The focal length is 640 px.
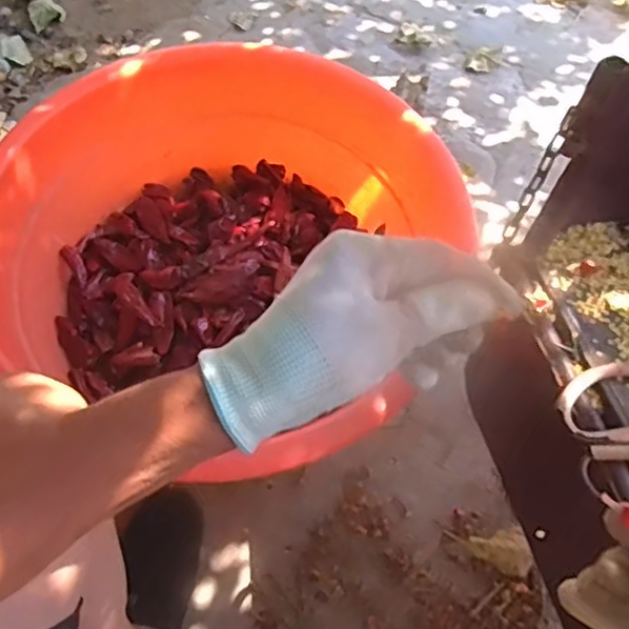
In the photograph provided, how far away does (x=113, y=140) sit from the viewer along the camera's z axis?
880 millimetres

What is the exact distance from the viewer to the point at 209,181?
1.01 m

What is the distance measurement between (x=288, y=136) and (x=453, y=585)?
640 millimetres

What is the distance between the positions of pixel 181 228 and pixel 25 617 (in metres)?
0.64

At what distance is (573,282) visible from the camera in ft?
1.72

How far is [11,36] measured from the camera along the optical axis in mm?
1186

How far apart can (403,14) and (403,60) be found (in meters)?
0.15

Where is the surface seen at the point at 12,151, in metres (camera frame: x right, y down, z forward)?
(-0.388, -0.209, 0.765)

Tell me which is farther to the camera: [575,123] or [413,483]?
[413,483]

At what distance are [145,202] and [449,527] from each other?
61.5cm

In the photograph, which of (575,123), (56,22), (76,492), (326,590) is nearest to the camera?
(76,492)

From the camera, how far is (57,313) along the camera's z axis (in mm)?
857

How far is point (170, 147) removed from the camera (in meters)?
0.95

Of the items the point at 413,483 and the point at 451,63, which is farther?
the point at 451,63

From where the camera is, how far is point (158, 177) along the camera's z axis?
3.185 ft

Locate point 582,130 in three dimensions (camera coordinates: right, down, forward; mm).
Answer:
(173, -123, 442)

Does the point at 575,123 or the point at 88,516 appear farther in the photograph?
the point at 575,123

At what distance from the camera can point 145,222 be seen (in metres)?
0.92

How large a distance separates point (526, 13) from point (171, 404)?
137.0 centimetres

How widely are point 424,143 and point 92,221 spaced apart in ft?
1.61

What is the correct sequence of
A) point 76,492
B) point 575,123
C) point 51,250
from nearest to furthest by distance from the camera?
point 76,492 < point 575,123 < point 51,250

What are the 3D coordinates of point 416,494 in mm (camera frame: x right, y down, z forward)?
(124, 228, 857)

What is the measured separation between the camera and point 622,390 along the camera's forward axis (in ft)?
1.58
